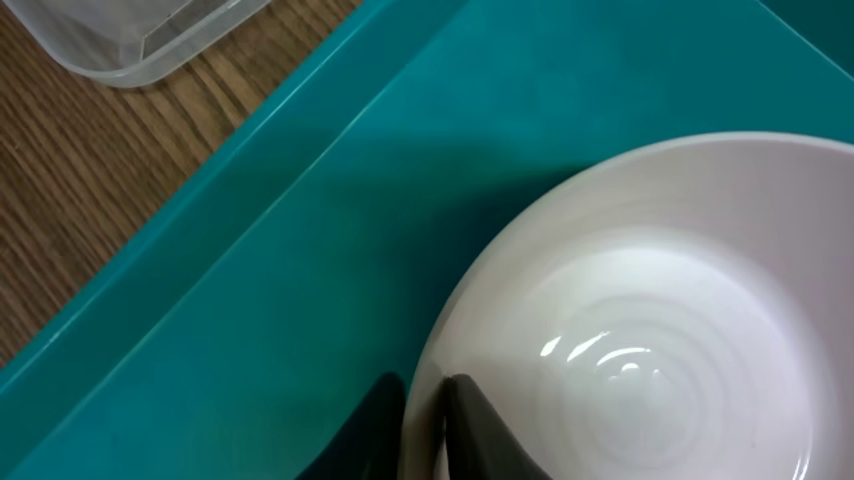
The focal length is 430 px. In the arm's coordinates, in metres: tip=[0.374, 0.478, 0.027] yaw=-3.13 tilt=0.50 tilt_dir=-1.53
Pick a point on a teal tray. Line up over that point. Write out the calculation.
Teal tray: pixel (200, 368)
Going straight down, the gripper lands at: (422, 396)
Gap right in the image ≈ -0.064 m
Gap up in the image ≈ -0.001 m
Image right, in the arm's axes = (cos(yaw), sin(yaw)) = (cos(-3.13), sin(-3.13)) = (-1.000, -0.012)
Image up, in the arm's axes = (-sin(yaw), cos(yaw)) = (0.012, -1.000)
Move = gap right · image right + gap up · image up = -0.064 · (-1.000, -0.012) + (-0.001) · (0.012, -1.000) = (0.064, 0.002) m
Goal = tip + move = (0.374, 0.478) + (0.064, 0.002) = (0.438, 0.480) m
Length of the move = √(0.064² + 0.002²) = 0.064 m
Lined up already (within 0.02 m)? 0.064 ≥ 0.02, so no
